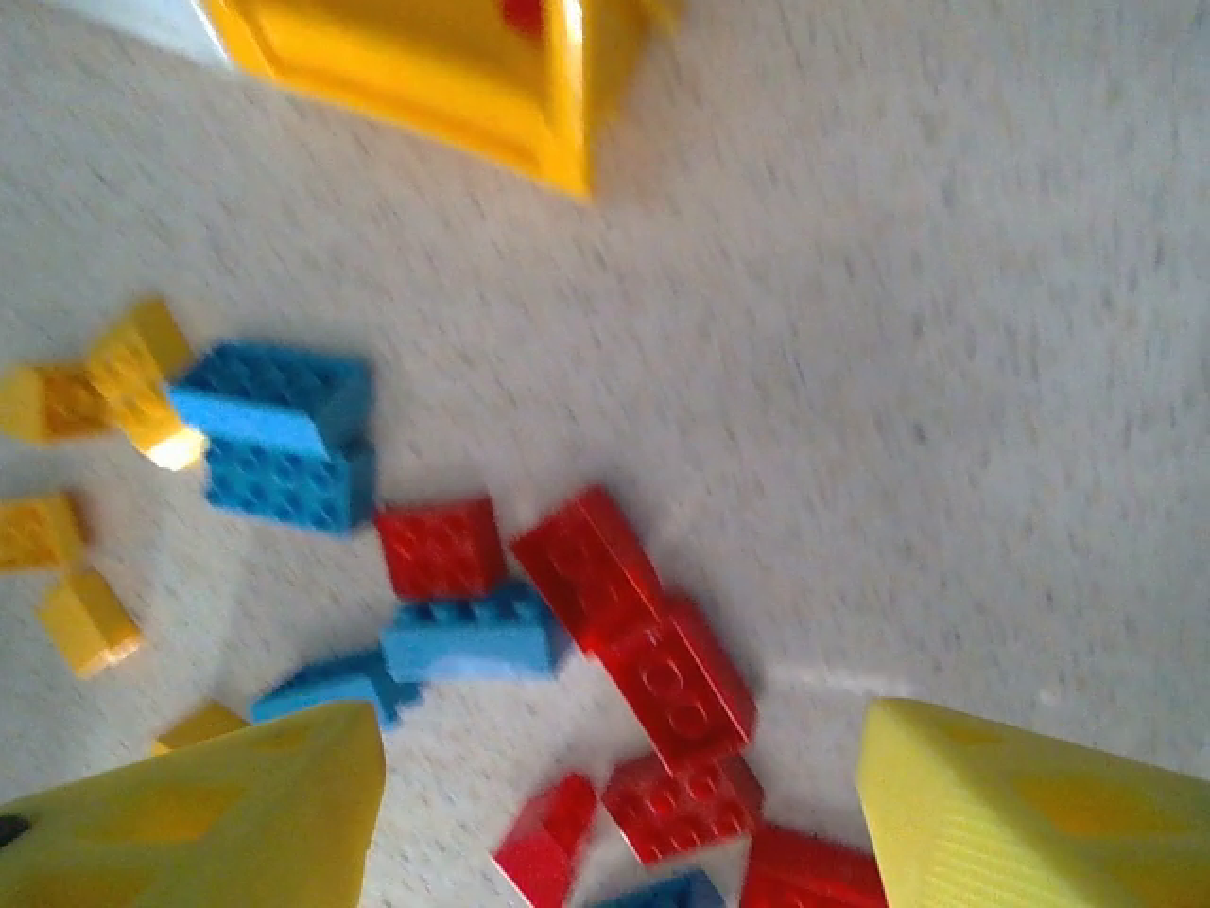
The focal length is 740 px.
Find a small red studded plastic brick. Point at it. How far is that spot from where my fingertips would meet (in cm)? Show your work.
Where the fingertips would meet: pixel (618, 736), depth: about 9.3 cm
Small red studded plastic brick: pixel (683, 685), depth: about 23.9 cm
Forward = object depth - fingertip depth = 23.9 - 9.3 = 14.6 cm
Right of the fingertips: about 2.3 cm
Down from the fingertips: about 3.8 cm
Distance = sqrt(forward^2 + right^2 + down^2) = sqrt(14.6^2 + 2.3^2 + 3.8^2) = 15.3 cm
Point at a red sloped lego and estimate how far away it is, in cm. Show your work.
Position in the image: (670, 814)
Edge pixels: (615, 821), (753, 775)
Size in pixels = sqrt((753 - 615)^2 + (821 - 775)^2) = 145 px
Actual size: about 5.1 cm
Depth = focal length * actual size / size in pixels = 740 * 5.1 / 145 = 26.0 cm
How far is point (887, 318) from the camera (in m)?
0.216
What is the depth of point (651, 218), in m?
0.230
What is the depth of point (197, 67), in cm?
26.5
